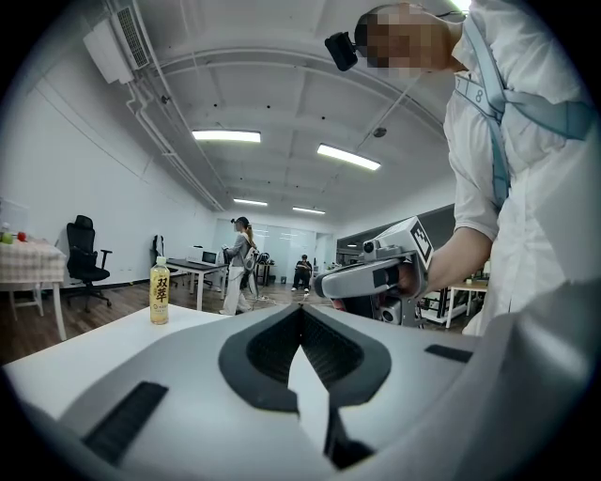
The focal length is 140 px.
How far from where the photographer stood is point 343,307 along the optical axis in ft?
0.566

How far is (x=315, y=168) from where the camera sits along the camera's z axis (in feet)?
13.043

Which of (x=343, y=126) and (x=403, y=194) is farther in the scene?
(x=403, y=194)

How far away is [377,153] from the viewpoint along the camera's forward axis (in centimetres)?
287.6

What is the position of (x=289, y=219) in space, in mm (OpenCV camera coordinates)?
(-425, -769, 5705)

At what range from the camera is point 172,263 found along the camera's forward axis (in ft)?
4.953

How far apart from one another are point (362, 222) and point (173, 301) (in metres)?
5.562

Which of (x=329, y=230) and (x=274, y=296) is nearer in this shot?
(x=274, y=296)

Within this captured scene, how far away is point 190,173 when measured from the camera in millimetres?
2713

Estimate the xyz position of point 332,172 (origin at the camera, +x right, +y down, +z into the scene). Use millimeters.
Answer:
(995, -2010, 4044)

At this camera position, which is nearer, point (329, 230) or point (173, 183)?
point (173, 183)

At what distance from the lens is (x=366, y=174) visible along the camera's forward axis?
3.786 meters

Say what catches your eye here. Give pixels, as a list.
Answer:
- white short-sleeved shirt (526,178)
- pale blue strap (496,150)

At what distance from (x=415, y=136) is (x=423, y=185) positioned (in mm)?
1090

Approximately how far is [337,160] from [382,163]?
120.6cm

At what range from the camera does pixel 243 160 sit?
373.0 cm

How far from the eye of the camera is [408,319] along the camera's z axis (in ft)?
0.501

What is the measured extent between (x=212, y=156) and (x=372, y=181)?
16.393 feet
